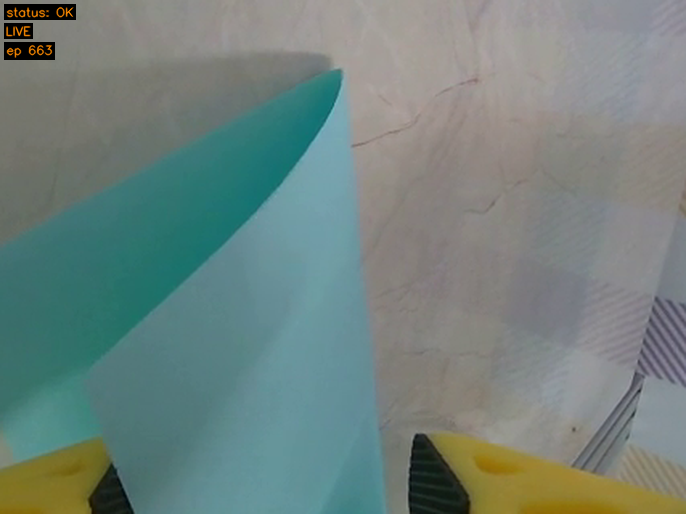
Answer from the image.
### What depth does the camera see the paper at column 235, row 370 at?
~124 millimeters.

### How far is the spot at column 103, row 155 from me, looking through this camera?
~98 millimeters.

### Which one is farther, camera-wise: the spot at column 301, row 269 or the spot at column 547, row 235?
The spot at column 547, row 235.

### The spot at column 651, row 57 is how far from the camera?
~380 millimeters.

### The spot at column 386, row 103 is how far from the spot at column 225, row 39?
~59 millimeters.

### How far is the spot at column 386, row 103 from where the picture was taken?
~162 millimeters.

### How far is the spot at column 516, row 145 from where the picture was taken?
~243 millimeters.

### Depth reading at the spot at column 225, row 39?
~112 millimeters.

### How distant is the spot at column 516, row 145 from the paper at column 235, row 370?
~161 millimeters.

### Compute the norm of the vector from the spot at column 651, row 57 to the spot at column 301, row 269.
~324 millimeters.

